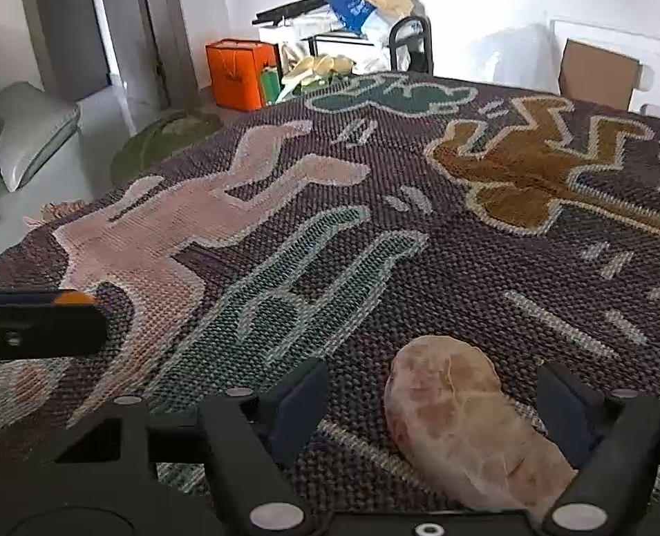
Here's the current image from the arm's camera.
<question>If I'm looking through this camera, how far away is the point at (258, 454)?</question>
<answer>7.6 cm</answer>
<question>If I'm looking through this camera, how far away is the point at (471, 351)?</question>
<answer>18.0 cm</answer>
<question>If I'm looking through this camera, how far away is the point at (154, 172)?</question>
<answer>36.9 cm</answer>
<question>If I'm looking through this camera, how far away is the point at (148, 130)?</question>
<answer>257.1 cm</answer>
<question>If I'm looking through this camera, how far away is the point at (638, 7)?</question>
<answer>115.3 cm</answer>
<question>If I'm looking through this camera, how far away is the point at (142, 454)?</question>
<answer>7.5 cm</answer>
